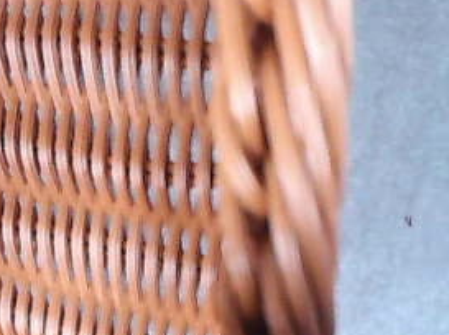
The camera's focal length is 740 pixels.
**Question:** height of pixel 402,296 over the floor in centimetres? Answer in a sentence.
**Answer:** Its height is 0.0 cm.

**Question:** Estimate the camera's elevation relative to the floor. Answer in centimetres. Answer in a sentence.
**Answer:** The camera is at 31.9 cm.

